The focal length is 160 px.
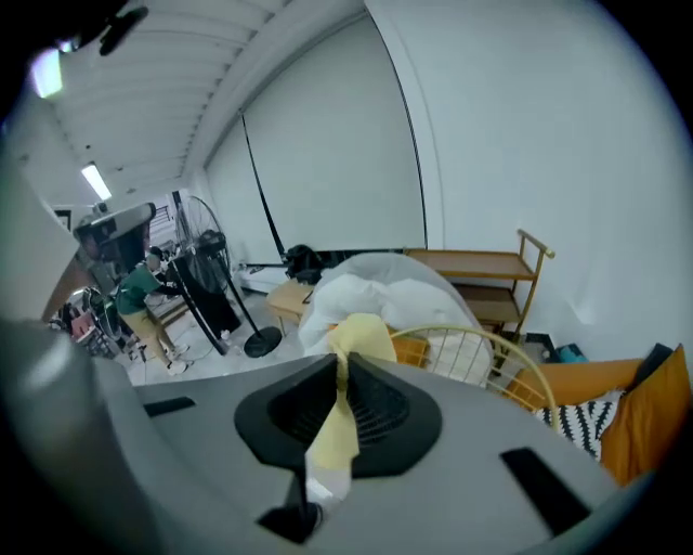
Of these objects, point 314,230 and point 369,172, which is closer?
point 369,172

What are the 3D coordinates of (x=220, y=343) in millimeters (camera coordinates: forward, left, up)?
(1526, 1456, -796)

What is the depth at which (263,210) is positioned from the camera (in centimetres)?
194.3

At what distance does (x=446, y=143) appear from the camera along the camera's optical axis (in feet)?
2.161

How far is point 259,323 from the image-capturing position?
2003 millimetres

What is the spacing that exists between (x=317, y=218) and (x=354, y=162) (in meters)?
0.647

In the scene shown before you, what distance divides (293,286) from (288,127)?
1591 mm

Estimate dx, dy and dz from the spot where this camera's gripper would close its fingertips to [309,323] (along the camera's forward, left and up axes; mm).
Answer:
(673, 180, -192)

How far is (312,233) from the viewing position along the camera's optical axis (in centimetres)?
169.8

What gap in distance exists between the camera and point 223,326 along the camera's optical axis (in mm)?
1667

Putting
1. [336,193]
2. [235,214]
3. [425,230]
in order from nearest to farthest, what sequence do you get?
[425,230]
[336,193]
[235,214]

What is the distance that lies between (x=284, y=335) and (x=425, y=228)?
171.2 centimetres

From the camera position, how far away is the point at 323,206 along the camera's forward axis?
1475 mm

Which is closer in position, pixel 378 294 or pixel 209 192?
pixel 378 294

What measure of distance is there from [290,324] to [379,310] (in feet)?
5.097

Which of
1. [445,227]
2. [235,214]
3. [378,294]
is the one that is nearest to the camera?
[378,294]

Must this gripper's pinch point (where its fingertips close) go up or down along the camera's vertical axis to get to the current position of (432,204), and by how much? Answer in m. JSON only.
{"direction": "up", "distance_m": 0.466}

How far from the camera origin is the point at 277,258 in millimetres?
2244

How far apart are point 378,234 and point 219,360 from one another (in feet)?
6.907

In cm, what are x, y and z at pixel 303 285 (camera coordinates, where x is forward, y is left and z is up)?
(152.8, 41.2, -11.1)

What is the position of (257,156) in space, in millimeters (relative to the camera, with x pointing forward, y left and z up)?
(1594, 1093, 1431)

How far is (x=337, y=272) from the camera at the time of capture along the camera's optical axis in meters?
0.734

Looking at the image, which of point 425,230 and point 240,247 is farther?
point 240,247

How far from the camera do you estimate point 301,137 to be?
122.4 cm

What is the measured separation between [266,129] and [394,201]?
5.350 feet

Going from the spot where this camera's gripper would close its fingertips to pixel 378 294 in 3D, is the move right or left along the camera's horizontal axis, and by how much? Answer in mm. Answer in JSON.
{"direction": "right", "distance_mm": 126}

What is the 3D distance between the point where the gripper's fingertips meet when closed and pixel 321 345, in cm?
70.4
